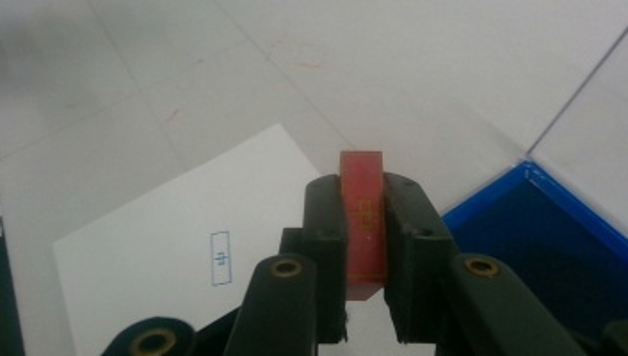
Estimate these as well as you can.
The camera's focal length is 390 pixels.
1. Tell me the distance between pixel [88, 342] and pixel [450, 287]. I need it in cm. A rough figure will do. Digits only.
19
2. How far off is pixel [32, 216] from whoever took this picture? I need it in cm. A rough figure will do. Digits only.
23
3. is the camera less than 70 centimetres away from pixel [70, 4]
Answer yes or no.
Yes
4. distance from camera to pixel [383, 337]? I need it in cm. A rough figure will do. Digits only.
17
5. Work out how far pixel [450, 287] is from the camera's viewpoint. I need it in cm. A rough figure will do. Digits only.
7
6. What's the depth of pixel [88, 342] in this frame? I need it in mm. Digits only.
186
